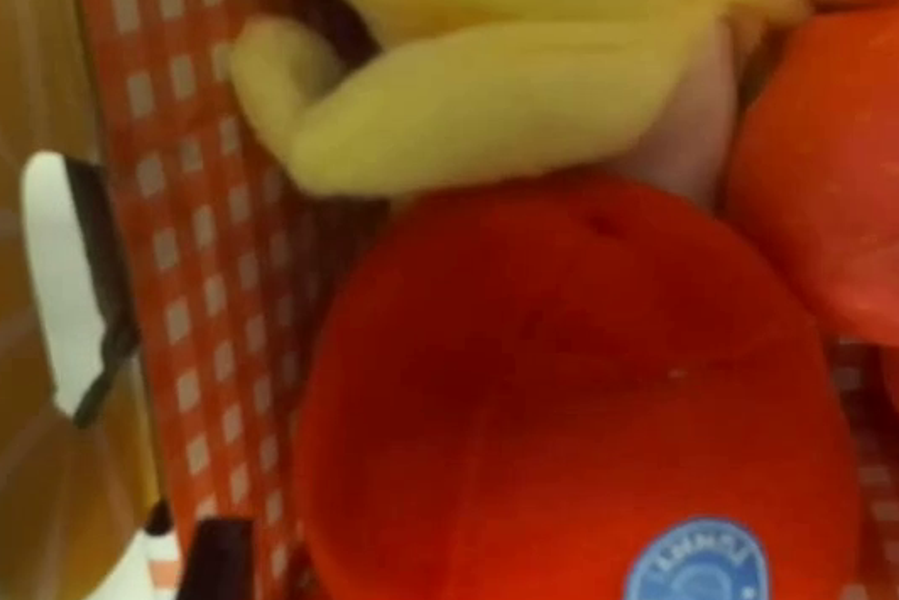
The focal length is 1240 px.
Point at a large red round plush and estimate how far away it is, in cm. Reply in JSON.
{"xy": [580, 506], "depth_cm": 15.0}
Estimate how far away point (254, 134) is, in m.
0.19
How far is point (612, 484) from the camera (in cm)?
15.0
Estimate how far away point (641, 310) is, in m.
0.15
